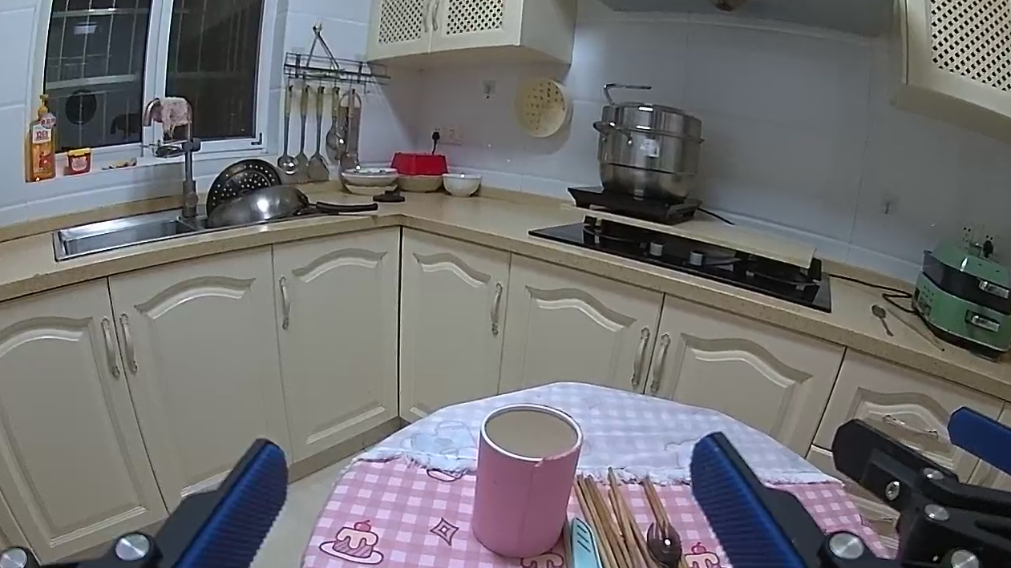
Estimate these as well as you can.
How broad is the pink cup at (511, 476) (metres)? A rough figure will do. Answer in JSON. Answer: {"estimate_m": 0.08}
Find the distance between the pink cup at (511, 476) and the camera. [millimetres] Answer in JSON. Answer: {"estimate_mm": 355}
